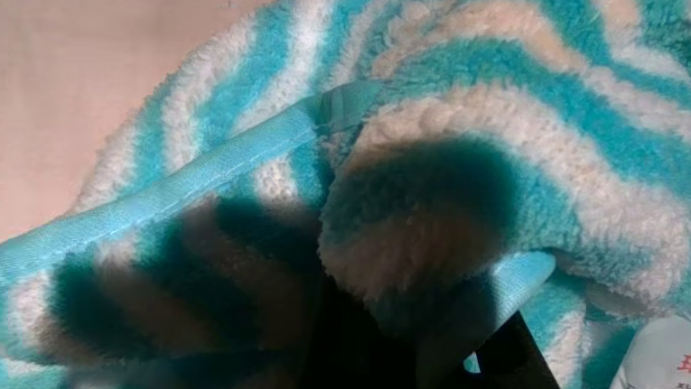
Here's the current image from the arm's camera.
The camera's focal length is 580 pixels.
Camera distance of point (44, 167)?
6.1 in
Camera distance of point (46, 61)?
6.2 in
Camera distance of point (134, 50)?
6.5 in
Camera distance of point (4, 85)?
6.0 in
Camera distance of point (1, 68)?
6.1 in
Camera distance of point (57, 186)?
6.2 in
